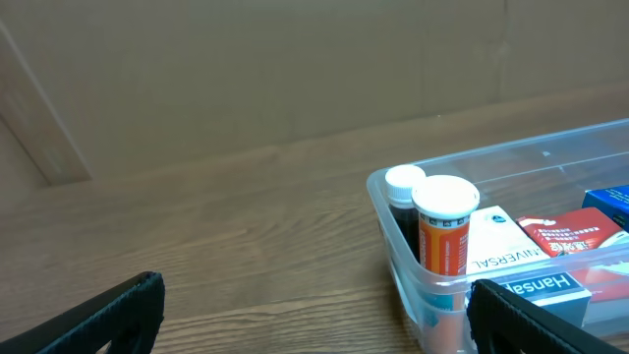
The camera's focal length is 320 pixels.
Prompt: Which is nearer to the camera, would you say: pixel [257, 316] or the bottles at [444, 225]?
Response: bottles at [444, 225]

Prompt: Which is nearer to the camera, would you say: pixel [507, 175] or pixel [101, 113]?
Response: pixel [507, 175]

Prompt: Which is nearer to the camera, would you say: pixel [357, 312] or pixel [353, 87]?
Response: pixel [357, 312]

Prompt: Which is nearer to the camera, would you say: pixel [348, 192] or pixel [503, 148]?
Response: pixel [503, 148]

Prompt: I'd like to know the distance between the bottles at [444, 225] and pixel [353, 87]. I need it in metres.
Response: 0.462

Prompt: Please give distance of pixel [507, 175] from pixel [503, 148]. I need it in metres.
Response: 0.030

